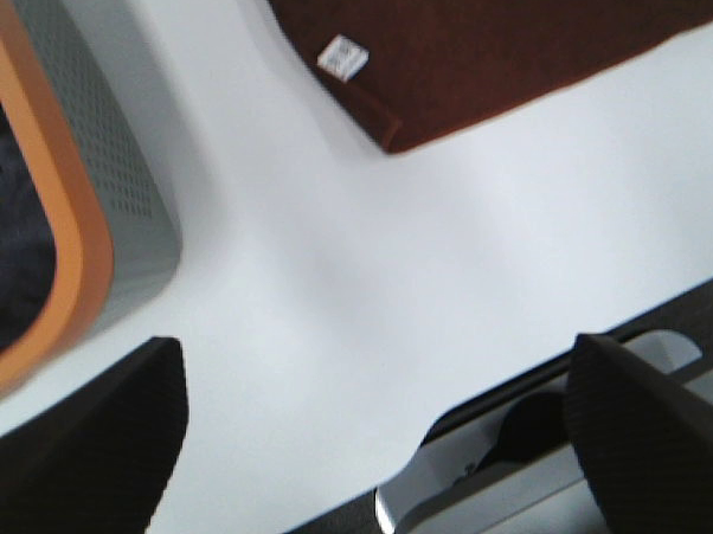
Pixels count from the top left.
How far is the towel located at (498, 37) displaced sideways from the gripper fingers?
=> right: 9.4 centimeters
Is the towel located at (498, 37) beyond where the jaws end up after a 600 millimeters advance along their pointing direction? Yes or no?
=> no
